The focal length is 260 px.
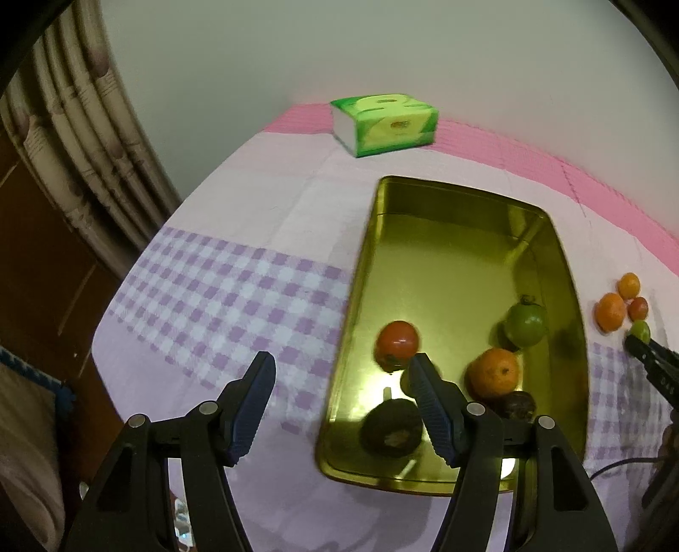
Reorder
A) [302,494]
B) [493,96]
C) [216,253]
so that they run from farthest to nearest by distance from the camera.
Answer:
[493,96]
[216,253]
[302,494]

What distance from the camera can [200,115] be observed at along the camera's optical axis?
1.776 ft

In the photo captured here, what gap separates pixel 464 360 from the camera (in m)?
0.173

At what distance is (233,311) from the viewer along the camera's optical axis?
21.0 cm

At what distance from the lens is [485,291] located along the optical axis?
7.92 inches

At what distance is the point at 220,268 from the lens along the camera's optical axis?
0.774 ft

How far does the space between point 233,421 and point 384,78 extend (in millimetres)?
537

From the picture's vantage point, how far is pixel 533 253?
21.2 cm

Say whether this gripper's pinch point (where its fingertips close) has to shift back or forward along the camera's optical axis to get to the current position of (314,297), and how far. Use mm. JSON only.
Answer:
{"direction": "forward", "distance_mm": 81}

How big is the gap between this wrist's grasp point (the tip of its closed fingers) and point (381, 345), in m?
0.043

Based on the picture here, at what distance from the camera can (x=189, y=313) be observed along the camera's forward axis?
213 mm

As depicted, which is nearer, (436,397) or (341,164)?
(436,397)

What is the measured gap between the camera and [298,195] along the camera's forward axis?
284 mm

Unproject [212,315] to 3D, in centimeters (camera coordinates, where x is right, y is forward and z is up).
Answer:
(-11.2, 21.0, -2.5)

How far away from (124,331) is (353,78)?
1.801 ft

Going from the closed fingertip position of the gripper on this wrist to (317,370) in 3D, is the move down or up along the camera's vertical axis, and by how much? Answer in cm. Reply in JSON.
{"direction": "down", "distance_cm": 2.5}

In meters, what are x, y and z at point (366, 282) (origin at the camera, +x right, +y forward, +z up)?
(0.021, 0.214, 0.004)

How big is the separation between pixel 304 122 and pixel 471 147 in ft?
0.964

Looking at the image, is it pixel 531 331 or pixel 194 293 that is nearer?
pixel 531 331

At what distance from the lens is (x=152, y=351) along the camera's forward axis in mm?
193

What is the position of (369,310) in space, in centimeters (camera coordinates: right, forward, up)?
(2.2, 20.1, -1.8)

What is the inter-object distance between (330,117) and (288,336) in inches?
16.08

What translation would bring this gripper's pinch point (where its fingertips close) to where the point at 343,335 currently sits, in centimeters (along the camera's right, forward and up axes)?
(0.2, 1.2, 0.8)

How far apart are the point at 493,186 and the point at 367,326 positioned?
257 mm

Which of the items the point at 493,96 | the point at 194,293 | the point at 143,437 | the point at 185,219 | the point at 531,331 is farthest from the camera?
the point at 493,96

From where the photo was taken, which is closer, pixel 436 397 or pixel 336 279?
pixel 436 397

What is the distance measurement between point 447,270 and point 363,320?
0.088 m
